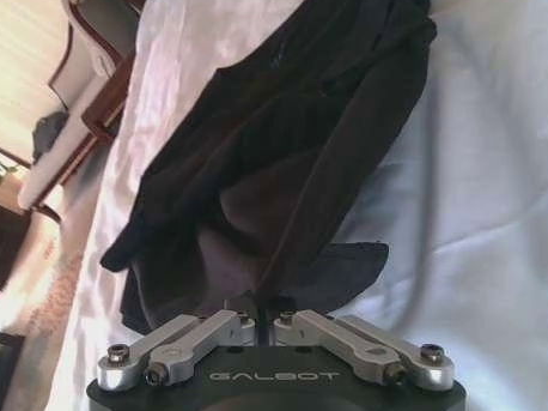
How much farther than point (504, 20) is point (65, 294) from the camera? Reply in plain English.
Roughly 2.52m farther from the camera.
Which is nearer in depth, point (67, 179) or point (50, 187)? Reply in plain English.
Point (50, 187) is in front.
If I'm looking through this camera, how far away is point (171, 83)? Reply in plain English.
The depth is 0.88m.
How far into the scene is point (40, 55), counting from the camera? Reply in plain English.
It's about 3.60m away.
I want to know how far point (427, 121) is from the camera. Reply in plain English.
Point (427, 121) sits about 0.35m away.
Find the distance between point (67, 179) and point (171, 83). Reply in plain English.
Estimated: 4.08m.
